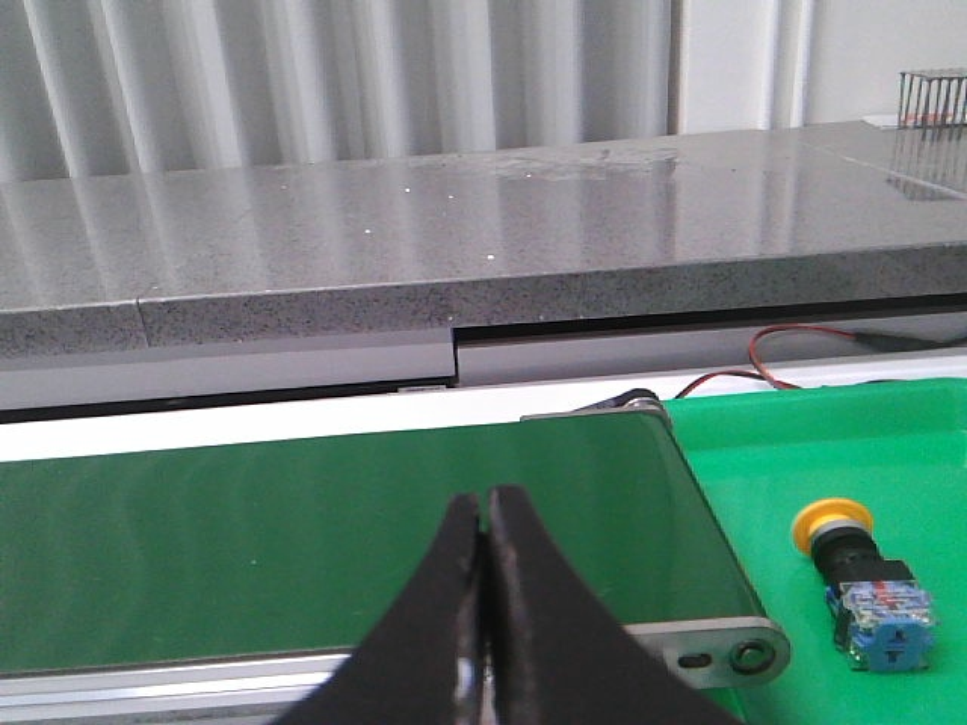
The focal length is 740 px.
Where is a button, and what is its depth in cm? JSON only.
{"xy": [854, 582], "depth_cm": 32.4}
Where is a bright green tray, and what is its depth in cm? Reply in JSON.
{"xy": [845, 437], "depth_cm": 48.0}
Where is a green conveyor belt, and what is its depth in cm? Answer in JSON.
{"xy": [302, 529], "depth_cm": 32.6}
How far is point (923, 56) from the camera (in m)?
1.072
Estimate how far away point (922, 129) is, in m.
1.001
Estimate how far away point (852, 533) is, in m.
0.350
